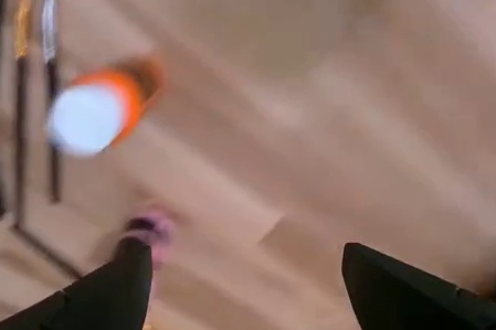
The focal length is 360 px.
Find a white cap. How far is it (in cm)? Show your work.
Location: (86, 121)
Edges: (86, 85), (86, 155)
Size in pixels = 155 - 85 = 70 px
True size: about 2.8 cm
Depth = focal length * true size / size in pixels = 360 * 2.8 / 70 = 14.4 cm
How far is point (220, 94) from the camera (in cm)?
23.2
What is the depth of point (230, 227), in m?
0.28
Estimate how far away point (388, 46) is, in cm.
21.6
